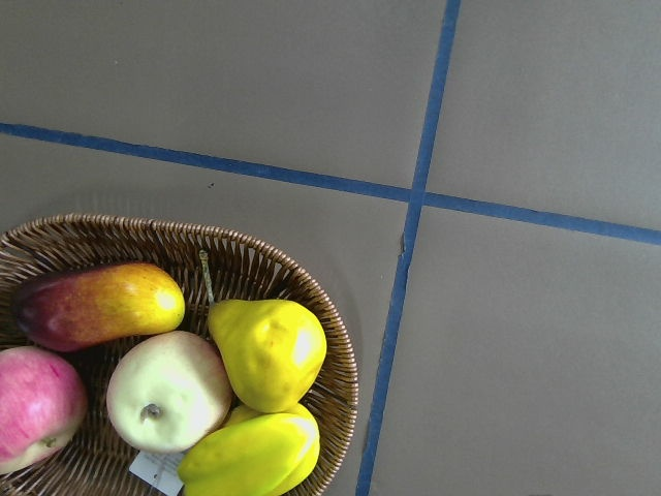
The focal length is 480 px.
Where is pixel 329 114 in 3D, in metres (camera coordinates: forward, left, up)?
(0.368, 0.001, 0.102)

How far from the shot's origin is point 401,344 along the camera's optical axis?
37.3 centimetres

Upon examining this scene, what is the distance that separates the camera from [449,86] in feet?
1.183

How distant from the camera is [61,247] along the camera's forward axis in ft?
1.172

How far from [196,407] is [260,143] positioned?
7.81 inches

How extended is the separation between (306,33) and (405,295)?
21.5 cm

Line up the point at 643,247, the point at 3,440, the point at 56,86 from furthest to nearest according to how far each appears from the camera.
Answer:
1. the point at 56,86
2. the point at 643,247
3. the point at 3,440

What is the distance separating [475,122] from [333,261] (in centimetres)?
15.1

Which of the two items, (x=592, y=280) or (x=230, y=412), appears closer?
(x=230, y=412)

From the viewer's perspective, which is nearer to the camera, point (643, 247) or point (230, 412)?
point (230, 412)

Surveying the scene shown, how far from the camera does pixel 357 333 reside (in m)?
0.375

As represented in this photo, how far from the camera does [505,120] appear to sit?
359 millimetres

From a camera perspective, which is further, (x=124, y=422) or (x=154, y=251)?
(x=154, y=251)

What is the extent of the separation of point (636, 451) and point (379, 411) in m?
0.198

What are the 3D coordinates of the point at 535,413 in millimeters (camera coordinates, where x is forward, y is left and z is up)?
(369, -157, -129)

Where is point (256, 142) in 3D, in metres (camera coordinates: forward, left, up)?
(0.373, 0.059, 0.082)

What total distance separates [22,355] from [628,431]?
1.471 feet

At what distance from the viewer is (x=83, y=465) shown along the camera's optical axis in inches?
14.71

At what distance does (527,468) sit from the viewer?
371 millimetres

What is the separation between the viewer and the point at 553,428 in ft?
1.208

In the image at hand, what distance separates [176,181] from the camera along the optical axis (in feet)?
1.244

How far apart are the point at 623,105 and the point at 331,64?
8.64 inches

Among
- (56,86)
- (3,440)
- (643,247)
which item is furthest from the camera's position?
(56,86)
